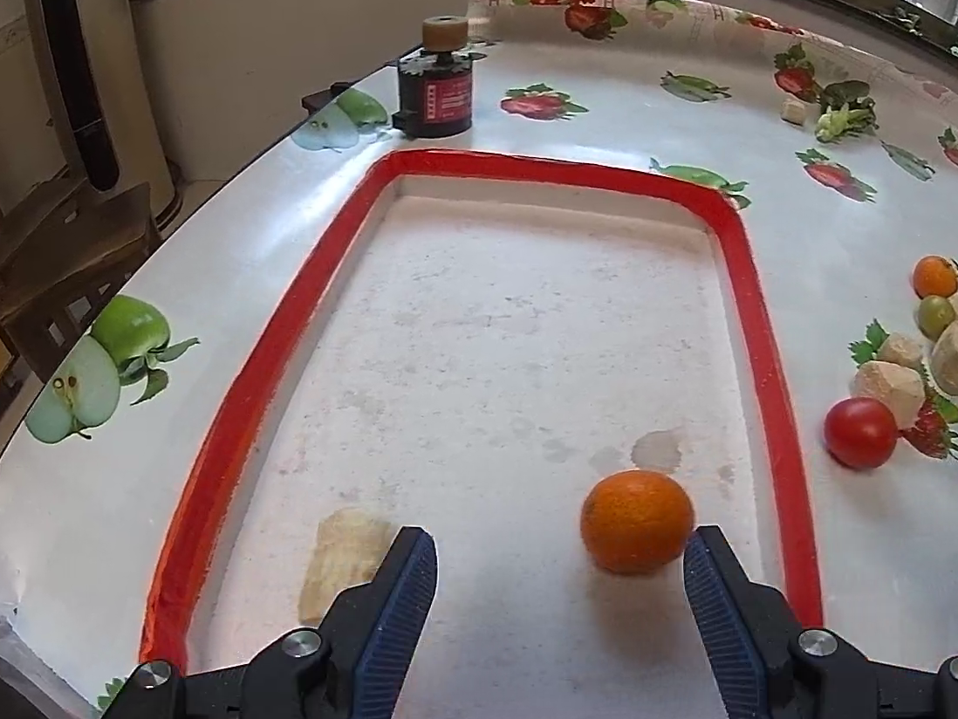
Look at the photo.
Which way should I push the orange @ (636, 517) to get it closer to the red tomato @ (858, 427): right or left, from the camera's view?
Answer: Right
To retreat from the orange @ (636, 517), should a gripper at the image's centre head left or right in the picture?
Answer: Left
